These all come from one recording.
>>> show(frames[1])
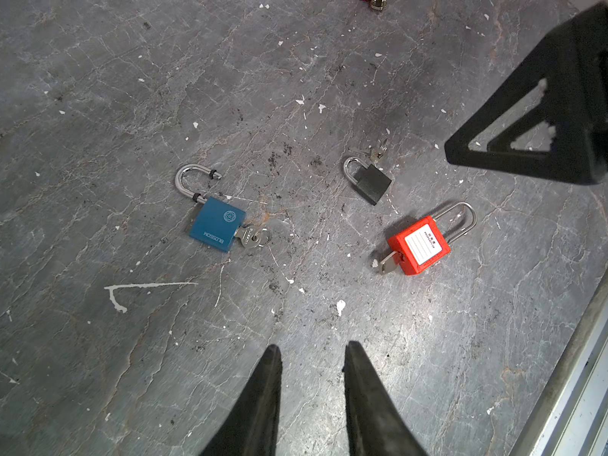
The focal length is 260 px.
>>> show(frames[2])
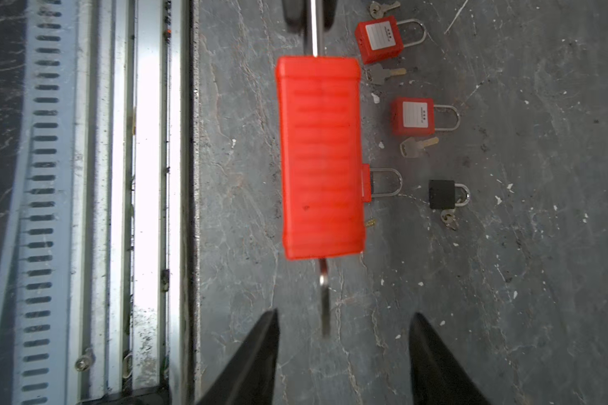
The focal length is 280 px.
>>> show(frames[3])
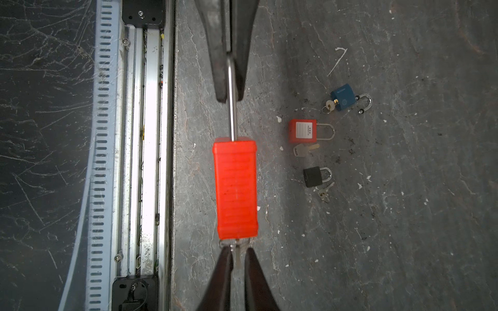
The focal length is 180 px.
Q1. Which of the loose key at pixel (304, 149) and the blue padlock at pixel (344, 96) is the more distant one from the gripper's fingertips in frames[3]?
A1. blue padlock

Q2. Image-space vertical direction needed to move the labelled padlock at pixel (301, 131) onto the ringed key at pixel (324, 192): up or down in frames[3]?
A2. down

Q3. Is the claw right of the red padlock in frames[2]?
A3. no

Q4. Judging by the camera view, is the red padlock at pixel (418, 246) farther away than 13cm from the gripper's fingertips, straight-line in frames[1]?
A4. yes

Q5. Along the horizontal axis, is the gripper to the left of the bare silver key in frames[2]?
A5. yes

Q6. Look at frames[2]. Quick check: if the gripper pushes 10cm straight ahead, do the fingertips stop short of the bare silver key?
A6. yes

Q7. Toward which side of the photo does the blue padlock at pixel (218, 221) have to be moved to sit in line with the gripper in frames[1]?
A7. right

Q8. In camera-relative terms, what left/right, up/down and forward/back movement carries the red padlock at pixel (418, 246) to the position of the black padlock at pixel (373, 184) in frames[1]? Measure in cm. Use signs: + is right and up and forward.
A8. [-3.9, 5.7, 2.0]

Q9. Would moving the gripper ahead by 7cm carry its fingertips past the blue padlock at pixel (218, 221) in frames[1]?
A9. no

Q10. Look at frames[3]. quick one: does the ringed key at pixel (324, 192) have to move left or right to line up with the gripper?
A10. left

